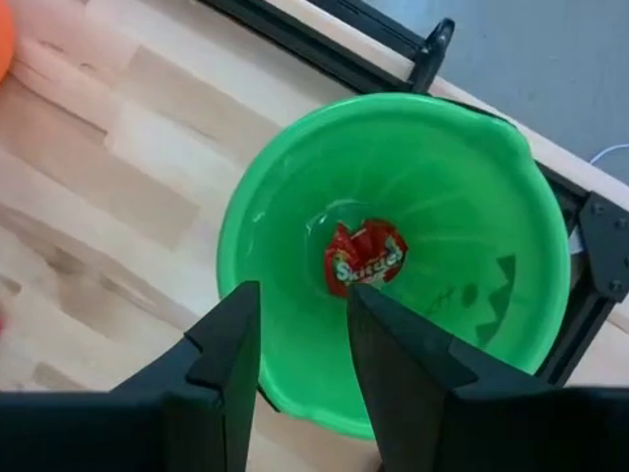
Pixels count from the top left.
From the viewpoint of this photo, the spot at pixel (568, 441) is 4 cm away.
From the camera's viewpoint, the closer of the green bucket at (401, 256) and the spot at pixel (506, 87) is the green bucket at (401, 256).
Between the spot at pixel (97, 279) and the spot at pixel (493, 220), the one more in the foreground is the spot at pixel (493, 220).
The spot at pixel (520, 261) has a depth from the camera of 23 cm.
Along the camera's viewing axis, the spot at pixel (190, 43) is 33 cm out.
